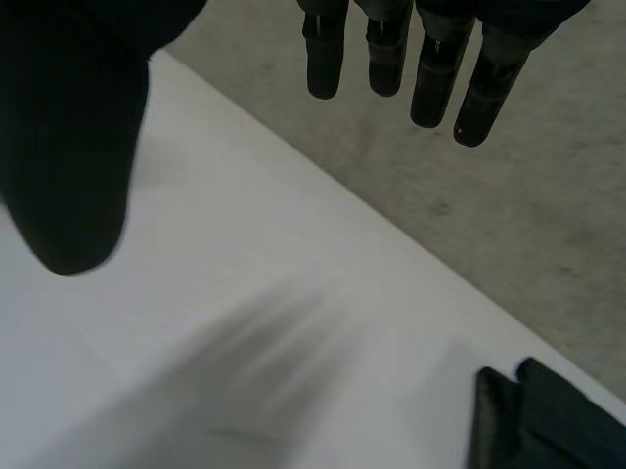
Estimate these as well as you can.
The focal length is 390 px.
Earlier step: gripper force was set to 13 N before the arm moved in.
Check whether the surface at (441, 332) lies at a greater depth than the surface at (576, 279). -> No.
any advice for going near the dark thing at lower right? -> approach slowly, avoid bumping it
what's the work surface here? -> A plain white tabletop, with a mottled greyish floor beyond its edge.
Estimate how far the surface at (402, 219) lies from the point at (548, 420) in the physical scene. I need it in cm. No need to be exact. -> 42 centimeters.
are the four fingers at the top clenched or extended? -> extended
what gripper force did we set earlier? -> 13 N
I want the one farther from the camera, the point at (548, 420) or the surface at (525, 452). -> The point at (548, 420).
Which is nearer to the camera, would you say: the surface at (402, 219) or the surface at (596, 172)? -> The surface at (596, 172).
